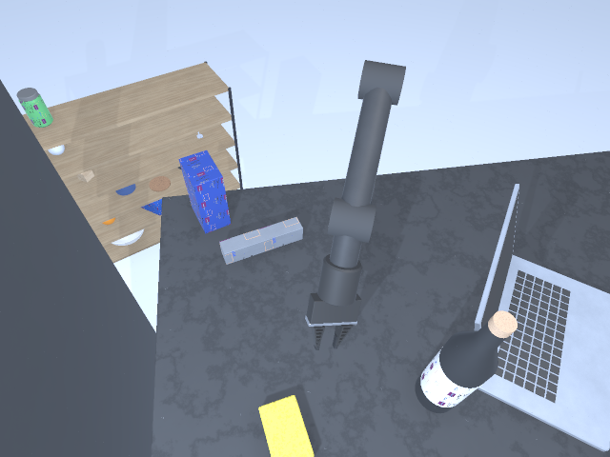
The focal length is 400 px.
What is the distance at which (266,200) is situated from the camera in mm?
1023

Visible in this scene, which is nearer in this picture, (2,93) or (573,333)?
(2,93)

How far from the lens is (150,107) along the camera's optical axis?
1514 millimetres

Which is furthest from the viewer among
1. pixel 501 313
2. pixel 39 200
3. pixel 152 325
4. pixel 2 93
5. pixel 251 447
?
pixel 152 325

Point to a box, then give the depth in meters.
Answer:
(261, 240), 0.892 meters

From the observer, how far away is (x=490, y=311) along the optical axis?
2.317 feet

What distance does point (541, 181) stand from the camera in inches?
43.51

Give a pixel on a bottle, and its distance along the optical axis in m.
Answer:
(463, 364), 0.576 m

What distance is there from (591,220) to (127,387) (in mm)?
1360

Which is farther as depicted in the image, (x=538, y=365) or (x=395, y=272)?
(x=395, y=272)

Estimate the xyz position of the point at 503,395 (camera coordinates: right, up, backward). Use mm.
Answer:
(363, -306, -737)

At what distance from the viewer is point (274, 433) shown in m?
0.669

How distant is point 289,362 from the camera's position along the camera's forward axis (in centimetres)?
77.2

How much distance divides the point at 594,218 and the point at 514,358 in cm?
49.9

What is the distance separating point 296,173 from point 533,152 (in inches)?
59.08

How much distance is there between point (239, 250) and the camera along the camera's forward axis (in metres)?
0.881

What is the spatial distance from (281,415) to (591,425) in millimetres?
546

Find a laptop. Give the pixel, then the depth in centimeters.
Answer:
(549,343), 80.2 centimeters

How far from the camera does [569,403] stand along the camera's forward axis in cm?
73.4

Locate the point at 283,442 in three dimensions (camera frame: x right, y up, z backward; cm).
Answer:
(-3.5, -35.1, -66.1)
